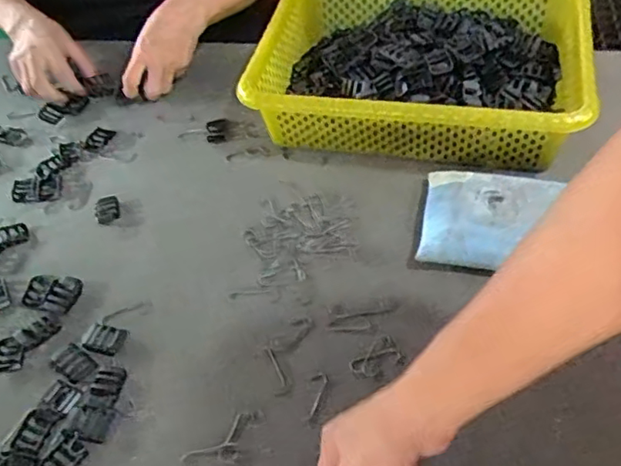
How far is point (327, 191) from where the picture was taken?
640 millimetres

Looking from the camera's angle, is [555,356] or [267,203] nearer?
[555,356]

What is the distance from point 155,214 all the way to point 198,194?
0.164 ft

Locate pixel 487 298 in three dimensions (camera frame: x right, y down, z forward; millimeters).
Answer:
(99, 37, 339)

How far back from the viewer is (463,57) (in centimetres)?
65.7

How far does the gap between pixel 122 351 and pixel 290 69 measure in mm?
384

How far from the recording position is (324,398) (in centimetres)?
49.3

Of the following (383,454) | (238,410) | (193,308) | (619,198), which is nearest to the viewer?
(619,198)

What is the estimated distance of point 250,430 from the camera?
481 millimetres

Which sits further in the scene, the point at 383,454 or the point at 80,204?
the point at 80,204

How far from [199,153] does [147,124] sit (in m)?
0.089

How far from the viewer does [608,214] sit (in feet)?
0.964

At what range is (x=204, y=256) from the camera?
1.948 feet

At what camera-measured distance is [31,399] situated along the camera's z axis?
51.8cm

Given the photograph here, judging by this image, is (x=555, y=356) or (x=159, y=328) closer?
(x=555, y=356)

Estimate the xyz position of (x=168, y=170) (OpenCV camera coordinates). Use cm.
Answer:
(-16.1, -7.1, 68.5)

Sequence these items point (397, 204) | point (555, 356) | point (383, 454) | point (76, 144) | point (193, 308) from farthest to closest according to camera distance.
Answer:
1. point (76, 144)
2. point (397, 204)
3. point (193, 308)
4. point (383, 454)
5. point (555, 356)

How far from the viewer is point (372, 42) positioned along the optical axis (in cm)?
70.6

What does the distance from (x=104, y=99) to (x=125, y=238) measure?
0.778 feet

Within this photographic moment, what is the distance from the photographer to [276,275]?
0.576 metres

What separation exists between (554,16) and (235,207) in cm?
43.1

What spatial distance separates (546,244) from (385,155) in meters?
0.354

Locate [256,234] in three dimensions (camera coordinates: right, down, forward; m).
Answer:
(-0.055, 0.002, 0.609)
